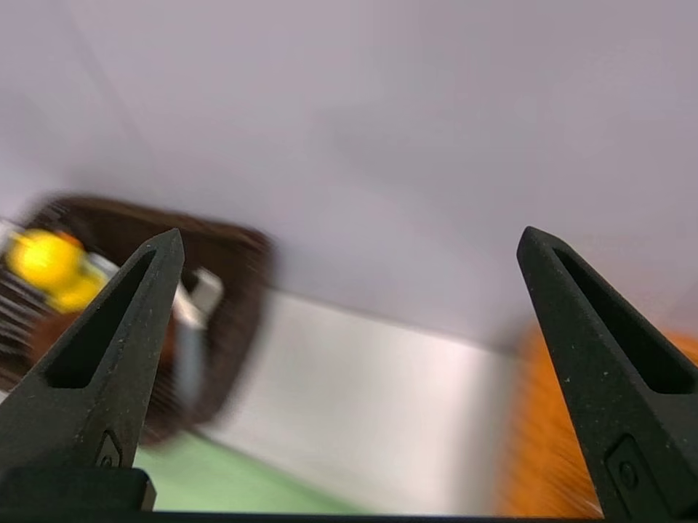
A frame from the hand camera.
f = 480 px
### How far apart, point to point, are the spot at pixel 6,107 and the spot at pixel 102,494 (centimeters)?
46.6 cm

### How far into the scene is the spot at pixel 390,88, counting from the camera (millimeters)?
253 mm

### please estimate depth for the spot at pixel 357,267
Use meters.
0.404 m

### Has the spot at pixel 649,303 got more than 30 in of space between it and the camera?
no

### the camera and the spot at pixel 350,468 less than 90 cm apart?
yes

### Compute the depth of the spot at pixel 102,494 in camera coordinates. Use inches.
2.3 in

